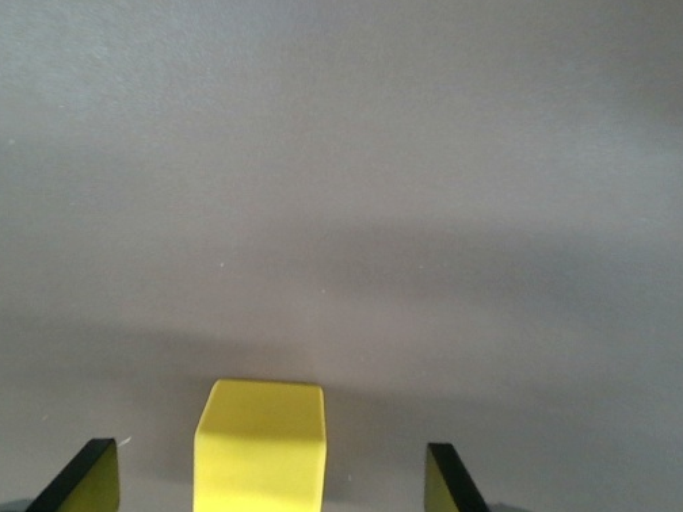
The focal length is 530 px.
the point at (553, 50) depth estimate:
21.4cm
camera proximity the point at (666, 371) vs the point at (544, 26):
the point at (544, 26)
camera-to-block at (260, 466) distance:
19.5cm
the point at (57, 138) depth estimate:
21.2cm
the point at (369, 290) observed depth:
23.1cm
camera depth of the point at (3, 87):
20.7cm
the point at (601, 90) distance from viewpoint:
21.8cm
